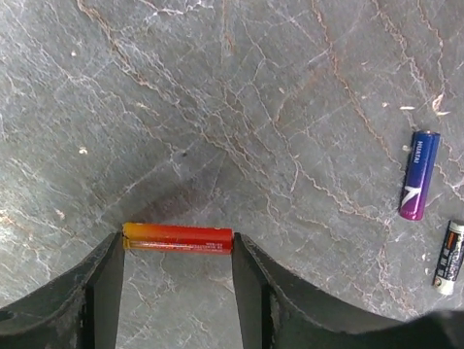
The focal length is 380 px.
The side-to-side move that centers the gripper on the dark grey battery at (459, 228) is 15.1 centimeters right.
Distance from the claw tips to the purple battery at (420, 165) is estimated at 12.3 centimeters.
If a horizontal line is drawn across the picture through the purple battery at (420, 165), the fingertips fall below it.
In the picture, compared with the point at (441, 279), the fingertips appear higher.
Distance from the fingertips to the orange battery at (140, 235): 1.5 centimeters.
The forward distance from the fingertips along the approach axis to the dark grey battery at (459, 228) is 3.1 centimeters.
